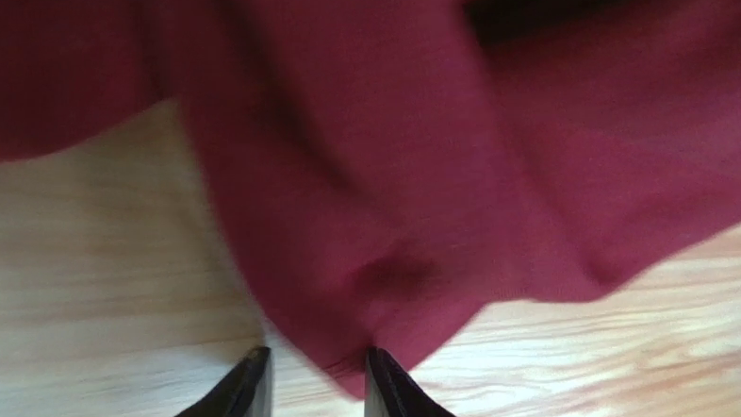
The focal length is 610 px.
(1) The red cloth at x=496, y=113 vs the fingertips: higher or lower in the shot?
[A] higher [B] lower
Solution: A
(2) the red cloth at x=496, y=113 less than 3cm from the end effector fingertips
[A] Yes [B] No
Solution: B
